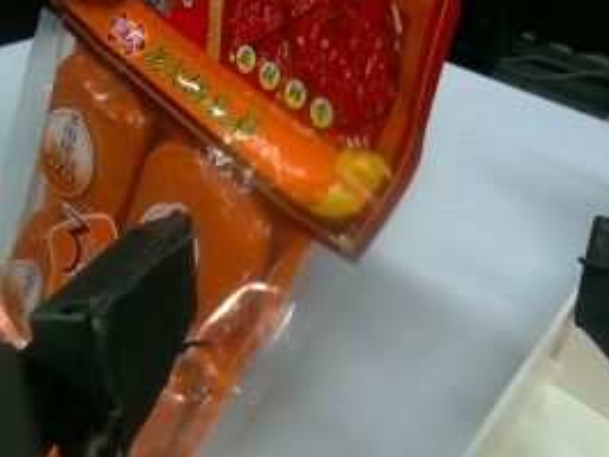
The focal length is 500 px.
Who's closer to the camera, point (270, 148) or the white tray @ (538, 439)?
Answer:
Point (270, 148)
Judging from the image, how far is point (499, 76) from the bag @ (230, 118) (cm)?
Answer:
194.7 cm
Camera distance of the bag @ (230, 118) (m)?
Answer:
0.168 m
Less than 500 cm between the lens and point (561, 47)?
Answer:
Yep
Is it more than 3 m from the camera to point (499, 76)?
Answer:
Nope
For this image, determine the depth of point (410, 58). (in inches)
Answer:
5.5 in
